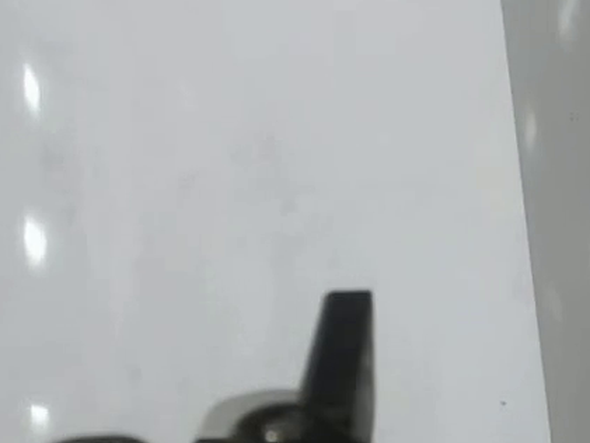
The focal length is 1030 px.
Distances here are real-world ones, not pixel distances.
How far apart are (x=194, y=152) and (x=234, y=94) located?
0.054 meters

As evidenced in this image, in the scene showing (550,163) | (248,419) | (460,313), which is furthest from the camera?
(460,313)

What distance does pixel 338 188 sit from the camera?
0.799 meters

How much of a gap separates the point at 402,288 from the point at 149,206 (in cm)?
20.1

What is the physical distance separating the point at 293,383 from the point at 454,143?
0.221 m

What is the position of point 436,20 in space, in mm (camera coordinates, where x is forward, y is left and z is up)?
(811, -113, 161)

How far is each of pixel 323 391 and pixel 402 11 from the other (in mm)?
716

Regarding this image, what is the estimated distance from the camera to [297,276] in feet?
2.595

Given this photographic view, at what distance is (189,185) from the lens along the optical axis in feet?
2.640

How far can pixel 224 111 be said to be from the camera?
2.662 feet

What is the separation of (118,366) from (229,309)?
89 mm

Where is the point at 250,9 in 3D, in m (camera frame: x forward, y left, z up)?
(0.820, 0.033, 0.167)

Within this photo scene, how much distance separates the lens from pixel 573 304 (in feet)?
1.386

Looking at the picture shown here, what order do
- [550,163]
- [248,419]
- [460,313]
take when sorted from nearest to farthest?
1. [248,419]
2. [550,163]
3. [460,313]

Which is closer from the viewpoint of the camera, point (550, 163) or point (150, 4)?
point (550, 163)

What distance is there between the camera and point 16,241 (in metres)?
0.804

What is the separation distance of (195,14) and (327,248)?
0.210 metres

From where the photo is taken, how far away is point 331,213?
796 millimetres

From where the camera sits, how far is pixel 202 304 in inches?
31.15

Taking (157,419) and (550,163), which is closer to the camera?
(550,163)

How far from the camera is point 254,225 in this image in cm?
79.9

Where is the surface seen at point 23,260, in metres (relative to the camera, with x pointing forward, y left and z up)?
(0.802, 0.196, -0.028)
